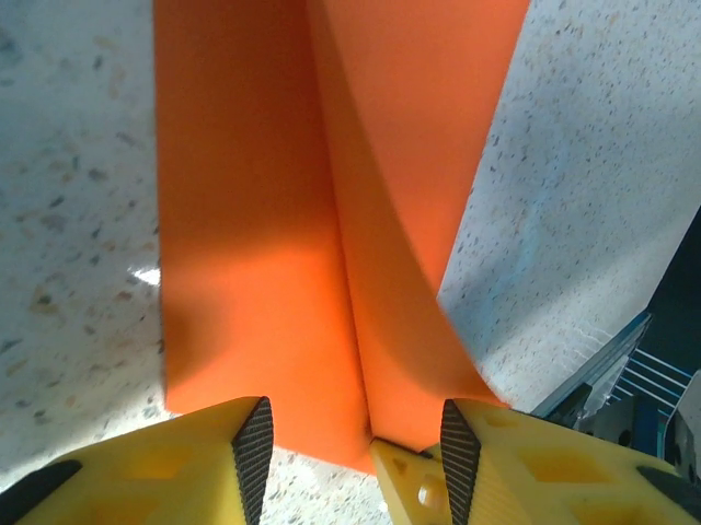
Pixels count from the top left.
1. Estimate the real-world distance between the spot at 284,177 and the spot at 53,111. [cm] Digits only.
4
2. Which is closer to where the photo was taken from, the spot at 53,111 or the spot at 180,381?
spot at 53,111
3. In this image, which is closer: the spot at 405,362 or the spot at 284,177?
spot at 284,177
